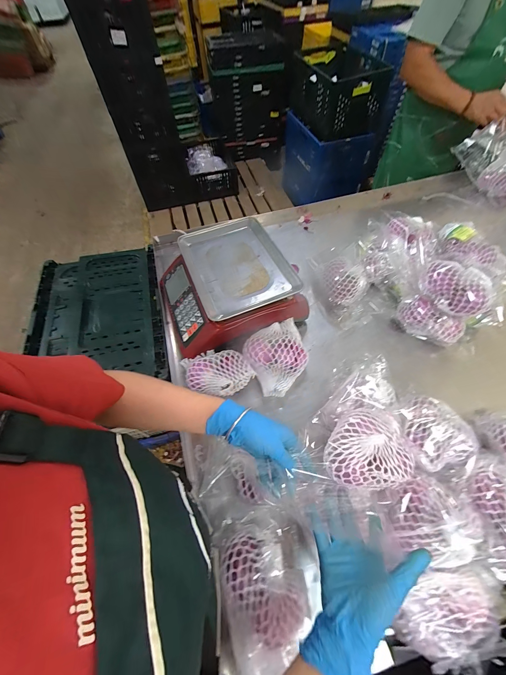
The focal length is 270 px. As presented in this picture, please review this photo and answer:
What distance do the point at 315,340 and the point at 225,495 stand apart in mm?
410

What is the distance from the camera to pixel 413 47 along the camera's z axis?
938 mm

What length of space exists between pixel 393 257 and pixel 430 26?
2.808 feet

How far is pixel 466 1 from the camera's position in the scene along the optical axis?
845 mm

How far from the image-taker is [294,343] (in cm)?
60.5

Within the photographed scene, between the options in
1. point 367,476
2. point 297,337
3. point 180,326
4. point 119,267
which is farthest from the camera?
point 119,267

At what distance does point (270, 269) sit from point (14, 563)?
0.631m

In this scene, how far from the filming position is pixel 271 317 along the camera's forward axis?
0.649 metres

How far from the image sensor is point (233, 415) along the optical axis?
15.24 inches

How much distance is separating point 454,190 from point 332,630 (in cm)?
139.6

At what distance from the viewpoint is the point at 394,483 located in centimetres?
43.1

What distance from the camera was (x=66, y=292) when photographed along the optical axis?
95.3 centimetres

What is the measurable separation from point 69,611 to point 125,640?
0.151 ft

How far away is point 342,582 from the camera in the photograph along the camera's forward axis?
32.4 cm

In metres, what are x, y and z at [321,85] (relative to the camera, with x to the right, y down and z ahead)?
(0.409, -1.517, 1.600)

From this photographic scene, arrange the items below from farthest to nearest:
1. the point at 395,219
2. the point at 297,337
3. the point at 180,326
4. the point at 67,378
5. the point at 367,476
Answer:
the point at 395,219 > the point at 180,326 > the point at 297,337 > the point at 367,476 > the point at 67,378

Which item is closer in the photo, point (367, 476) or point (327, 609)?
point (327, 609)

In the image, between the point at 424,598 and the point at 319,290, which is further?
the point at 319,290

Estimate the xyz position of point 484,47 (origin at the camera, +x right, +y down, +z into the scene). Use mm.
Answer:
(774, -973, 891)

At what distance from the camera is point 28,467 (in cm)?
20.3

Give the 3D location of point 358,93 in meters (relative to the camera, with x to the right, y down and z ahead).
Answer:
(0.626, -1.444, 1.572)

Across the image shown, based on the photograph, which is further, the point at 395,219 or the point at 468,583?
the point at 395,219

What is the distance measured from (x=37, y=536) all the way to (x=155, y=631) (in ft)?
0.378
